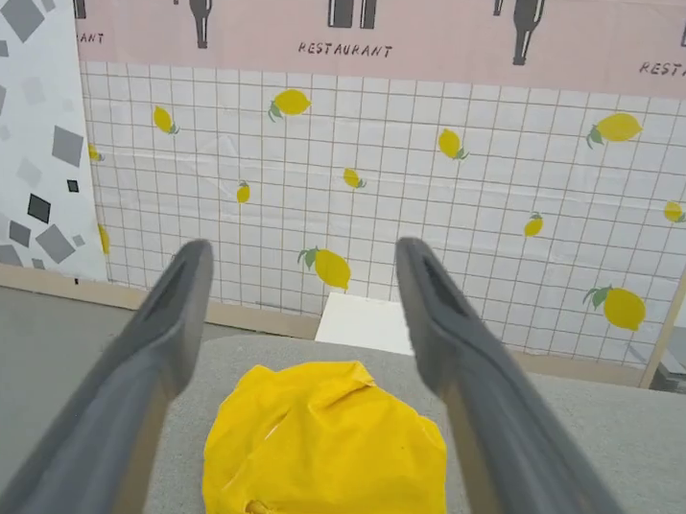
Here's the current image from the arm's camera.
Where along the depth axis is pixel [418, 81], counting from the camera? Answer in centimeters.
83.8 cm.
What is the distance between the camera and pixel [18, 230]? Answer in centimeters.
109.8 cm.
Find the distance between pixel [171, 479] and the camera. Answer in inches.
14.6 in.
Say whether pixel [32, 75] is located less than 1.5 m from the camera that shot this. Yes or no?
Yes.
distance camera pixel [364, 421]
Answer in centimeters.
32.7 cm.
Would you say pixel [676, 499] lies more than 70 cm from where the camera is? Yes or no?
No.
